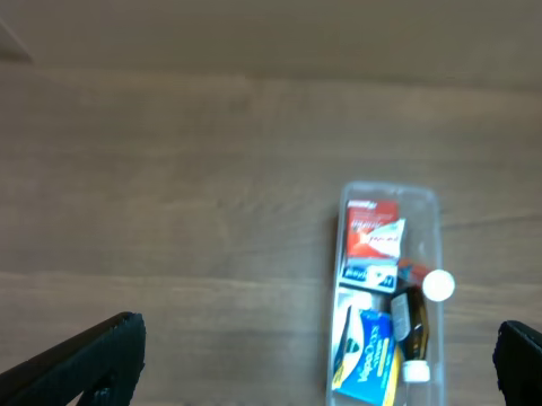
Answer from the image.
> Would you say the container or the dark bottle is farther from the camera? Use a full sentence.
Between the container and the dark bottle, the greater distance from the camera belongs to the container.
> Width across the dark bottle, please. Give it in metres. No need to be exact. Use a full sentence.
A gripper closing on the dark bottle needs an opening of about 0.04 metres.
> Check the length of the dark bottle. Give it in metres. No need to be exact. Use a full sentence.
Physically, the dark bottle is about 0.11 metres in length.
